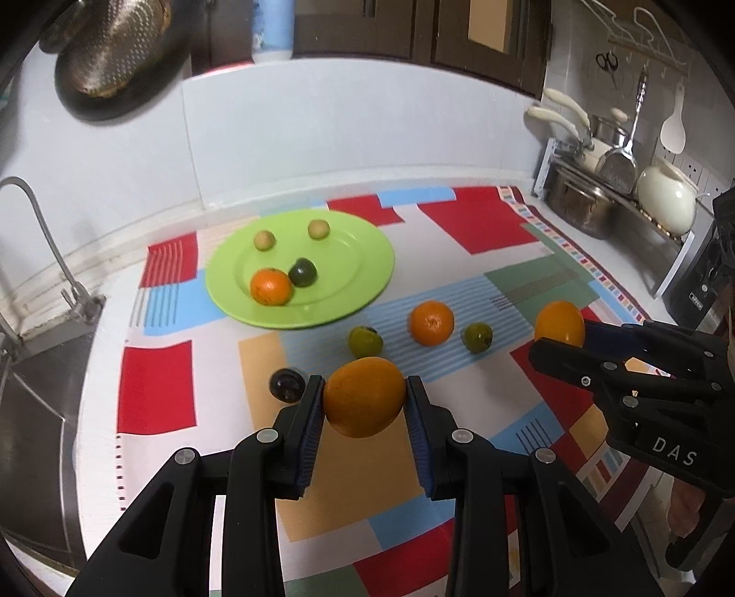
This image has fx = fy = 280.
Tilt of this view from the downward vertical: 46°
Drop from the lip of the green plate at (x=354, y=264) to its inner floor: 0.6 inches
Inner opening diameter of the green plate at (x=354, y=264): 7.6 inches
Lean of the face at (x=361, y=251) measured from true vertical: 71°
